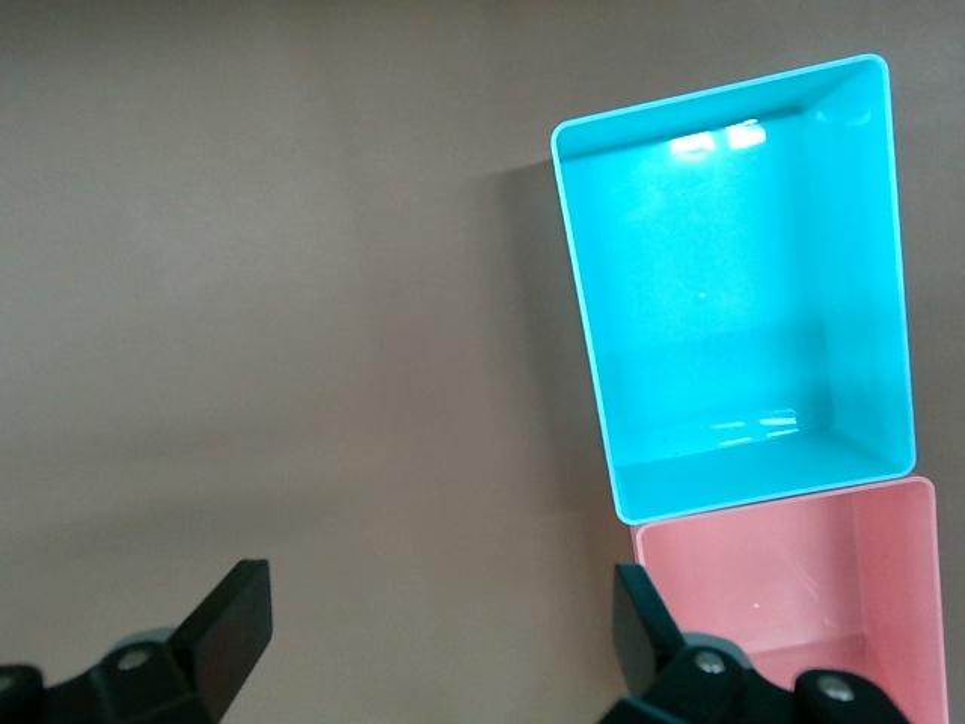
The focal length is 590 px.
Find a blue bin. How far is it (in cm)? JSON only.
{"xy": [732, 210], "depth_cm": 52.4}
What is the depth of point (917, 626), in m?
0.51
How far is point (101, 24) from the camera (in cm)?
51.2
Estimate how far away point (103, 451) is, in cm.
58.4
